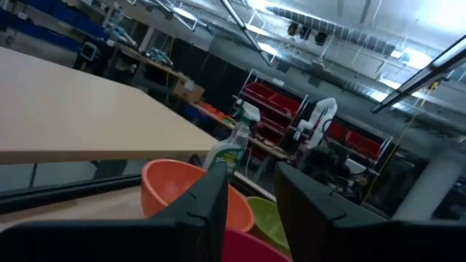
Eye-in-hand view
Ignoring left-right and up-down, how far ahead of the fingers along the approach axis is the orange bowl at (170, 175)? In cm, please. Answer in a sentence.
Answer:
The orange bowl at (170, 175) is 33.8 centimeters ahead.
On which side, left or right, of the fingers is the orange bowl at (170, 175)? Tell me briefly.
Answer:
left
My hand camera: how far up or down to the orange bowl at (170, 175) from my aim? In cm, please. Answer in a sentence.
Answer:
It's 19.8 centimeters down.
